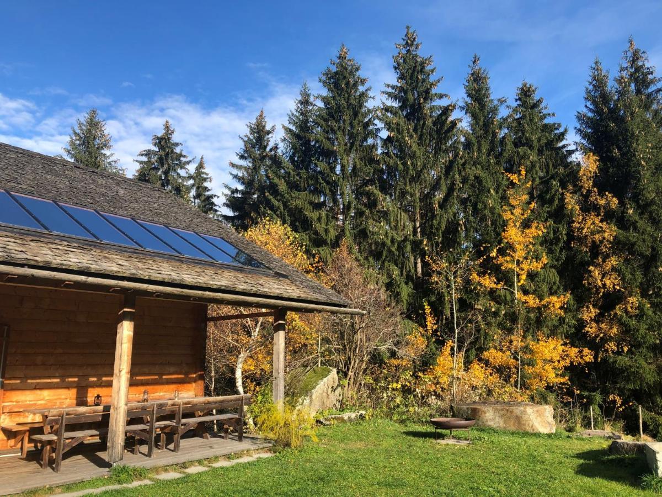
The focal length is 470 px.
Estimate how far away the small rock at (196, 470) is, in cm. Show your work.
Edge pixels: (184, 471), (209, 467)
Physical size ~ 37.9 cm
Size in the image = sqrt((209 - 184)**2 + (471 - 467)**2) = 25 px
Depth = focal length * physical size / size in the image = 470 * 37.9 / 25 = 712.5 cm
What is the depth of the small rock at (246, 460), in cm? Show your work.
Edge pixels: (233, 462), (256, 458)
Physical size ~ 39.7 cm
Size in the image = sqrt((256 - 233)**2 + (462 - 458)**2) = 23 px
Depth = focal length * physical size / size in the image = 470 * 39.7 / 23 = 811.3 cm
